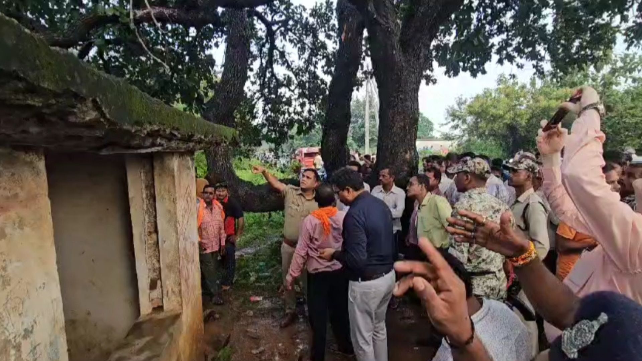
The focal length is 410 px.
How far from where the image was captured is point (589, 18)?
9312mm

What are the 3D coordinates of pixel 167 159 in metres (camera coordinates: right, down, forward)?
(-1.23, -0.17, 3.28)

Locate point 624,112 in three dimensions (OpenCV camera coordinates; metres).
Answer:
(13.81, -3.10, 18.61)

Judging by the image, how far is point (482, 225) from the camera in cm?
179

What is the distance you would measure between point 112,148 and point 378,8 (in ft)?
16.9

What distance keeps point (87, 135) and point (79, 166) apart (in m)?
1.70

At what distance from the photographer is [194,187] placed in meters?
4.02

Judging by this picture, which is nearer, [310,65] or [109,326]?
[109,326]

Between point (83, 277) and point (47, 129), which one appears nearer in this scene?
point (47, 129)

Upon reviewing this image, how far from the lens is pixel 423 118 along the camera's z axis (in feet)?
241

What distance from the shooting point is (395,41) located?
20.8 ft

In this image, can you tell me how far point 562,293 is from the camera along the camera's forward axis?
1750 mm

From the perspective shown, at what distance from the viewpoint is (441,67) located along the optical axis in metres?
12.1

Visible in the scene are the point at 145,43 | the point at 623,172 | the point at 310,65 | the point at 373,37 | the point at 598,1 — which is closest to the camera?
the point at 623,172

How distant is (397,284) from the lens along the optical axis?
1362 millimetres

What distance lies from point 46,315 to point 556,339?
2065 millimetres

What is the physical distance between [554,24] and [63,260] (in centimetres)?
1129

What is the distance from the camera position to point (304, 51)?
32.0ft

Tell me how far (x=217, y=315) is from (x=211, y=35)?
468 centimetres

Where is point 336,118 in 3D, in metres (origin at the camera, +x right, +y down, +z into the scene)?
(0.31, -1.28, 8.37)

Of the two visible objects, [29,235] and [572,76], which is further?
[572,76]

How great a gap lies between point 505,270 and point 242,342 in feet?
10.2

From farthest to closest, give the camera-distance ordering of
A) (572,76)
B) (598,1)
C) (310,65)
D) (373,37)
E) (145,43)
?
(572,76)
(310,65)
(598,1)
(373,37)
(145,43)
